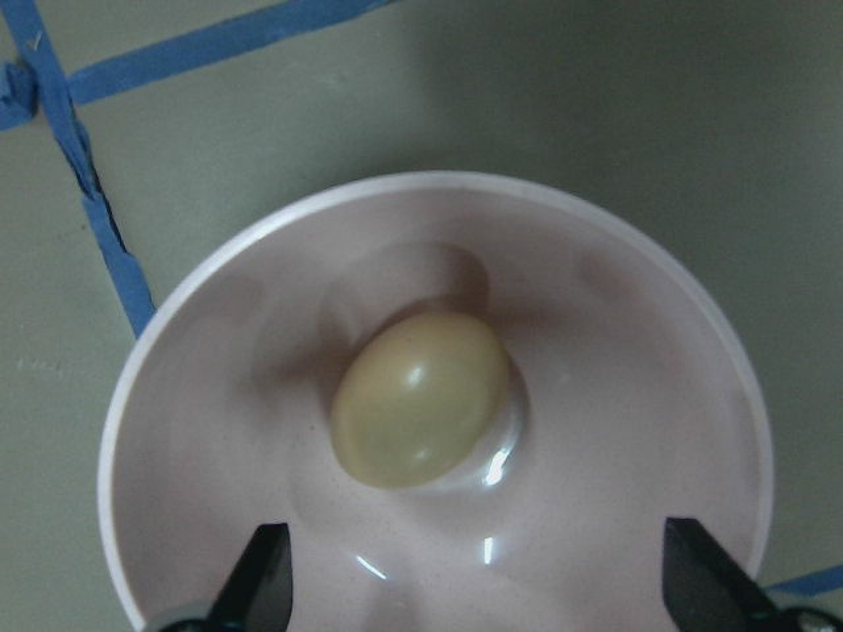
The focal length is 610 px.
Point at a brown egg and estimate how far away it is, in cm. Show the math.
Location: (419, 399)
Edge pixels: (357, 480), (478, 319)
Apparent span = sqrt((478 - 357)^2 + (480 - 319)^2) = 201 px
Real span ≈ 5.6 cm
Depth = focal length * real span / apparent span = 610 * 5.6 / 201 = 17.0 cm
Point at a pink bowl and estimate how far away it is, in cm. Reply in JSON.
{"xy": [196, 344], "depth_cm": 14.3}
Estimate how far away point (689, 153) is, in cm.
19.0
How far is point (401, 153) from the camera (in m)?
0.187
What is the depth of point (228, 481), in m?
0.172
